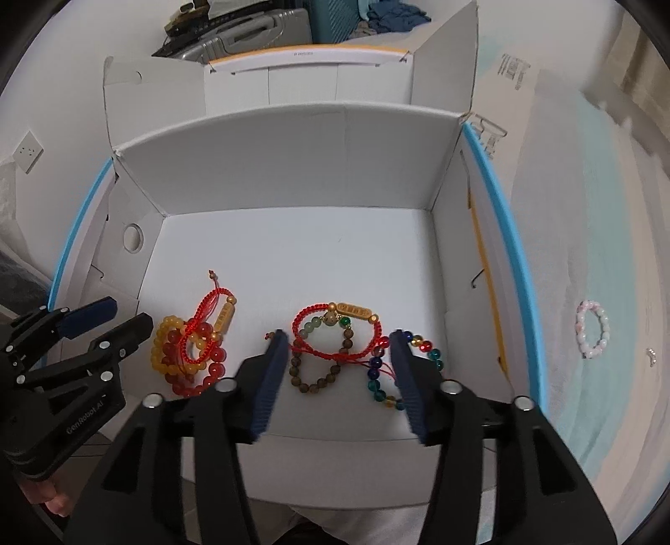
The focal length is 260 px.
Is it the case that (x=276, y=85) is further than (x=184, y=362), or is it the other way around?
(x=276, y=85)

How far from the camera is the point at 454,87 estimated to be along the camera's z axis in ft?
0.546

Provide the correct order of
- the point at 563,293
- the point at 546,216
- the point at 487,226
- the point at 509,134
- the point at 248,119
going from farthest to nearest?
the point at 509,134
the point at 546,216
the point at 563,293
the point at 248,119
the point at 487,226

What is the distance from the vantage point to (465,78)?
146 mm

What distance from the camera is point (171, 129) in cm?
16.3

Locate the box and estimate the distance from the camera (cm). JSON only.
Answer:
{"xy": [293, 159], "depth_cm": 20.9}

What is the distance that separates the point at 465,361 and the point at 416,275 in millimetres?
92

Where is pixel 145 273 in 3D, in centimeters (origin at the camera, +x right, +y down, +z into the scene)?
(-23.2, 0.1, 24.1)

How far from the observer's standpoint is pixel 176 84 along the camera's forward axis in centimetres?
23.8

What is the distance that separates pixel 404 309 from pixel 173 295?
232 mm

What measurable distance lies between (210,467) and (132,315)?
0.268 metres

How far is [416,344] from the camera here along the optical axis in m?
0.203

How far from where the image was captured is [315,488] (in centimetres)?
16.3

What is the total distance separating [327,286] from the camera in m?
0.229

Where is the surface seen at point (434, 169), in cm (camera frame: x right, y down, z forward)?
(8.3, -9.3, 20.9)

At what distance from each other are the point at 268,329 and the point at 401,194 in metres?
0.179

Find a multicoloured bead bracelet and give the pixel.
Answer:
[375,384]

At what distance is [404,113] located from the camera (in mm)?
163

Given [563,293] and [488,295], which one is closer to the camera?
[488,295]

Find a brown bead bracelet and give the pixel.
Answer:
(318,384)
